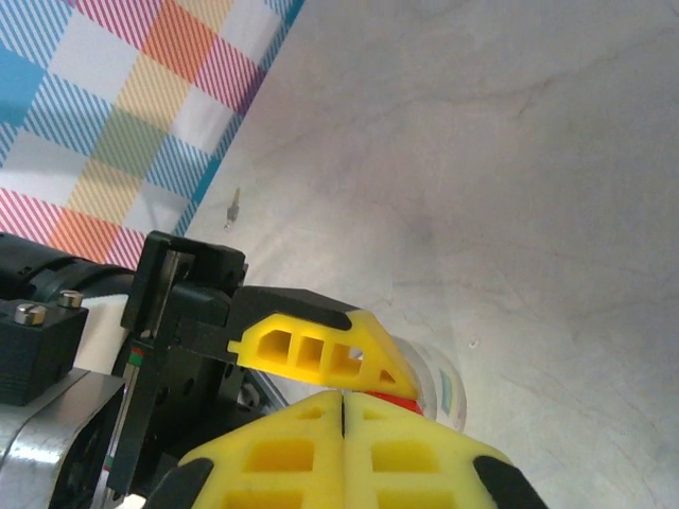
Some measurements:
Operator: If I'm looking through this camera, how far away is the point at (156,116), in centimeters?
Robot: Approximately 65.6 cm.
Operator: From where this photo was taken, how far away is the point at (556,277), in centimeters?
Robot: The depth is 30.3 cm.
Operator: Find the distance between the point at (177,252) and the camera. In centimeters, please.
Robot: Its depth is about 14.3 cm.
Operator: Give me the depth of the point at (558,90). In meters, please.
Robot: 0.342 m or so.
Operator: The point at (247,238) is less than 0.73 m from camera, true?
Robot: Yes
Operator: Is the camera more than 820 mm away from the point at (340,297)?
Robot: No
